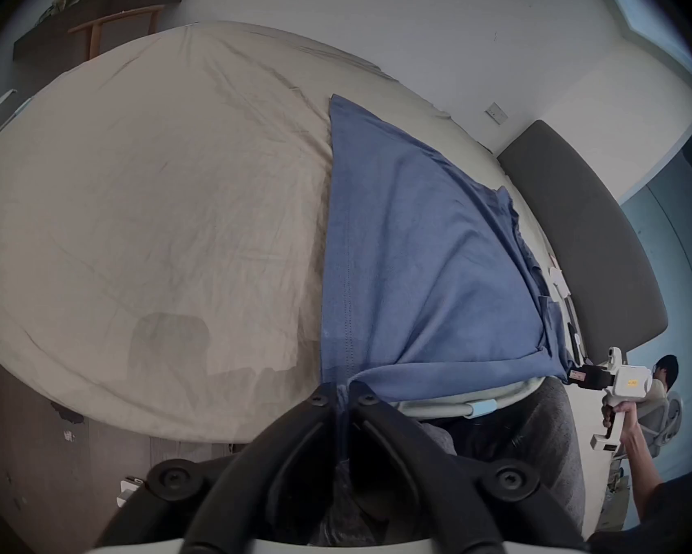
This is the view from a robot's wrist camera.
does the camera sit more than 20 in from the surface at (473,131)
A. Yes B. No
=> A. Yes
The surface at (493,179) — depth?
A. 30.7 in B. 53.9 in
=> A. 30.7 in
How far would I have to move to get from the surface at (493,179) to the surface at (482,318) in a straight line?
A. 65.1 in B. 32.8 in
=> B. 32.8 in
